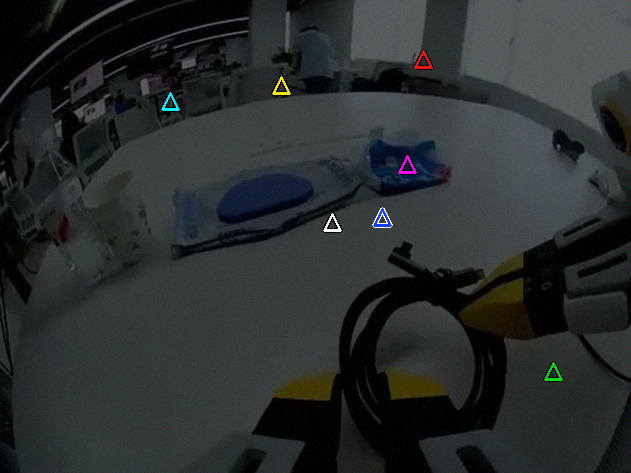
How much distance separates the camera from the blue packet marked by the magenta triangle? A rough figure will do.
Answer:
331mm
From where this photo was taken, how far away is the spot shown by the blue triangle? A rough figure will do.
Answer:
266mm
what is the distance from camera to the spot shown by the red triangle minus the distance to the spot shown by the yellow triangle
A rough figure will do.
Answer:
798mm
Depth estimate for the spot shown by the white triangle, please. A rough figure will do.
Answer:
262mm
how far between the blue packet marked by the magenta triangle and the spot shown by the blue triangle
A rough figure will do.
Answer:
116mm
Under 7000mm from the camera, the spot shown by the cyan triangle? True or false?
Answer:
True
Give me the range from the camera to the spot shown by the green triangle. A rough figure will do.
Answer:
113mm
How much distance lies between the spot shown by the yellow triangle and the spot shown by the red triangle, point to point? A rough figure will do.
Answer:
2034mm
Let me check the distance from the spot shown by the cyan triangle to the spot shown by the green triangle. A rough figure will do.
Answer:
3980mm
